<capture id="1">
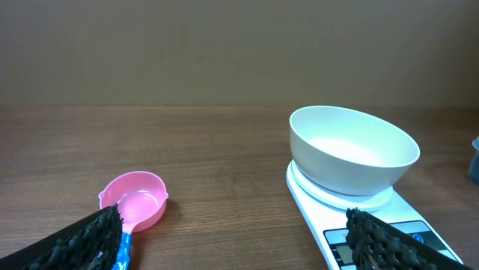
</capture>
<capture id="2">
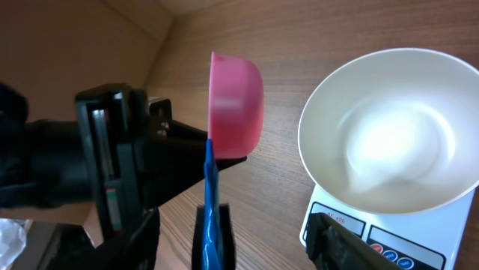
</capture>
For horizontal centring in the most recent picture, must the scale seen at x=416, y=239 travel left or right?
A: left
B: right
A
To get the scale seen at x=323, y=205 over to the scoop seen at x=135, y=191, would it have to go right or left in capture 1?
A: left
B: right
A
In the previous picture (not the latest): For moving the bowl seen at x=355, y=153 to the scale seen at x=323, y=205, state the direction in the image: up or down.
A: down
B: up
A
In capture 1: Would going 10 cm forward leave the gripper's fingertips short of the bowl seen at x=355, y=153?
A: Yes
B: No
A
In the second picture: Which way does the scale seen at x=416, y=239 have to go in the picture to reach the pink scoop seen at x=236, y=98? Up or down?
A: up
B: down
A
